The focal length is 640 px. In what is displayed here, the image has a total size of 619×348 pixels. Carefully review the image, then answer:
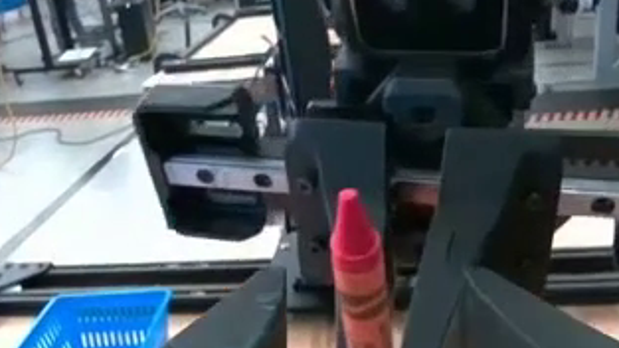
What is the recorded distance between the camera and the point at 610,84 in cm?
378.2

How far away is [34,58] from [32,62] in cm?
4.5

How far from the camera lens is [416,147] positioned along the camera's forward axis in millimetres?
188

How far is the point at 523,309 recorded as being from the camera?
85mm

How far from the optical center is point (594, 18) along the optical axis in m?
4.446

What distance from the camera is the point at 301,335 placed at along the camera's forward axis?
1.929ft

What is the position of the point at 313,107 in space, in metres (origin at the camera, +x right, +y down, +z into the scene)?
(0.001, -0.020, 0.192)

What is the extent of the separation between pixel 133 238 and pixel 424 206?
2.669m

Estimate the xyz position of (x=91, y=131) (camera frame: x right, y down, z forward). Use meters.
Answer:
(-1.424, -0.277, 4.235)

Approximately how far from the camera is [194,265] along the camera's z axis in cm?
69.3

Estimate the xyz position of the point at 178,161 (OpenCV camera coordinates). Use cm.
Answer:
(-4.4, -0.4, 21.6)

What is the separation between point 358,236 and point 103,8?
5.322 metres

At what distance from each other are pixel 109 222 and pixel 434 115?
290.4 cm

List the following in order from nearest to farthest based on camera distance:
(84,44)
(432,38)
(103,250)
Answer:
(432,38) → (103,250) → (84,44)

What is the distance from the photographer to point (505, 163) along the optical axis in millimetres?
159

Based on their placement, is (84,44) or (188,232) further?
(84,44)

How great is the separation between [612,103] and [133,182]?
2615mm

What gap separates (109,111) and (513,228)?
4.609 m

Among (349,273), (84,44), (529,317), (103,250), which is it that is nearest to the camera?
(529,317)

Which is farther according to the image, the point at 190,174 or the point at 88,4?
the point at 88,4

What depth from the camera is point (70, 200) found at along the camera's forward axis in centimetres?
321.2

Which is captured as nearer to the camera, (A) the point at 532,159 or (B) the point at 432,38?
(A) the point at 532,159

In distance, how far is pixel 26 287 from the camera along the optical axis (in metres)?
0.696
